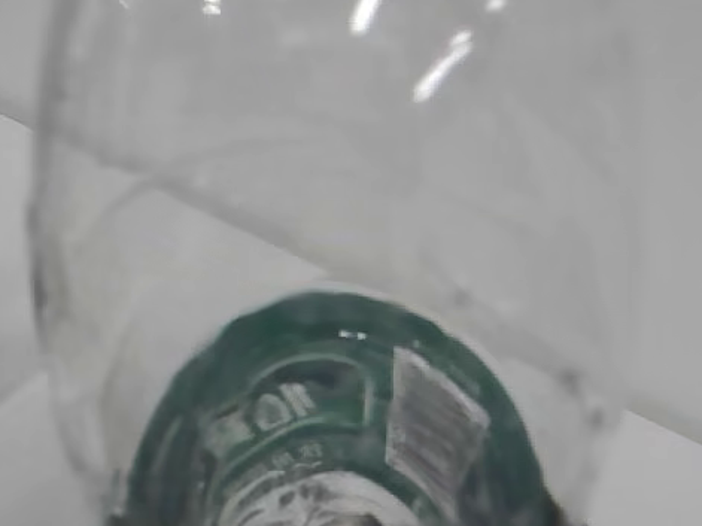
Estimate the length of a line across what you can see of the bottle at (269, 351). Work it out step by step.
Actual size ≈ 38.7 cm
Edges: (48, 351), (622, 351)
Size in the image = 622 − 48 = 574 px
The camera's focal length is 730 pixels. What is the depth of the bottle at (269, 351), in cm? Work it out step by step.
Depth = focal length × actual size / size in the image = 730 × 38.7 / 574 = 49.2 cm
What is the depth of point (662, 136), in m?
0.412
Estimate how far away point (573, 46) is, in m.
0.413
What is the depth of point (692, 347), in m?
0.478
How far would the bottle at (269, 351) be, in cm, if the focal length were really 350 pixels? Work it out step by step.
Depth = focal length × actual size / size in the image = 350 × 38.7 / 574 = 23.6 cm
